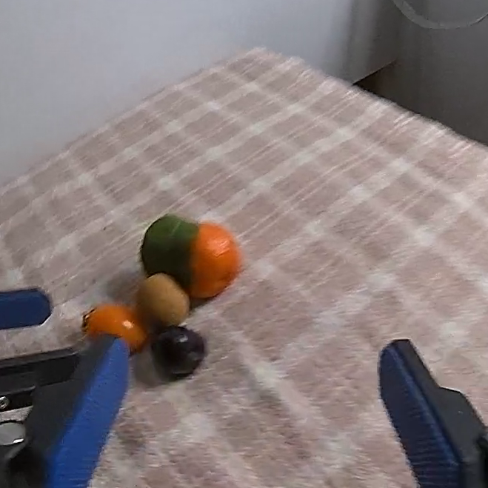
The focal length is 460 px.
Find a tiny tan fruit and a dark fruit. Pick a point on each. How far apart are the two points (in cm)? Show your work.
Tiny tan fruit: at (162, 298), depth ≈ 21.1 cm
Dark fruit: at (178, 349), depth ≈ 19.9 cm
Gap across the image ≈ 2.3 cm
Depth gap = 21.1 - 19.9 = 1.2 cm
Total distance = sqrt(gap across the image^2 + depth gap^2) = sqrt(2.3^2 + 1.2^2) = 2.6 cm
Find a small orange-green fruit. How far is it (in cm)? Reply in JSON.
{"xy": [108, 319], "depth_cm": 21.0}
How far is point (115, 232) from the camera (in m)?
0.273
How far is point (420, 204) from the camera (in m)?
0.260
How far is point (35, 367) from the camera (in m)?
0.148
